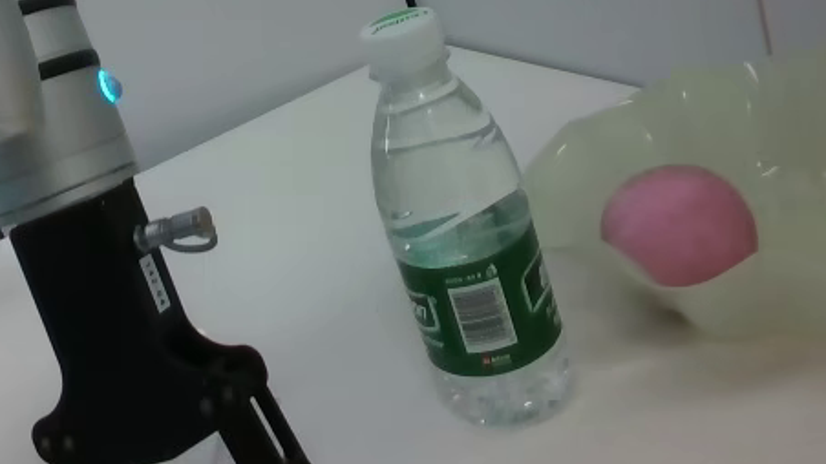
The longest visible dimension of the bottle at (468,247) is 0.185 metres.
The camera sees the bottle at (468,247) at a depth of 0.441 metres.
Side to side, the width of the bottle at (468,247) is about 0.059 metres.
